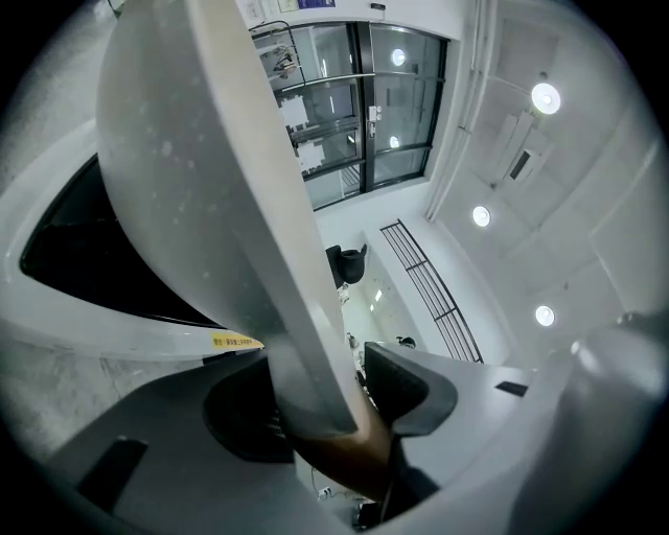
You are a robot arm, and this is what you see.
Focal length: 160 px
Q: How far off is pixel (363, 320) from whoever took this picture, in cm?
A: ~575.7 cm
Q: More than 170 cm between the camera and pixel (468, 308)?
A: yep
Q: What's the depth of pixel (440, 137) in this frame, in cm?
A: ~254.5 cm
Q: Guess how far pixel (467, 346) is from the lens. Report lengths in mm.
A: ~2956 mm
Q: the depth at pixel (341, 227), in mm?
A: ~4051 mm
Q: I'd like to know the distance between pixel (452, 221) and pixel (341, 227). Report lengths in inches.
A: ~135.9 in
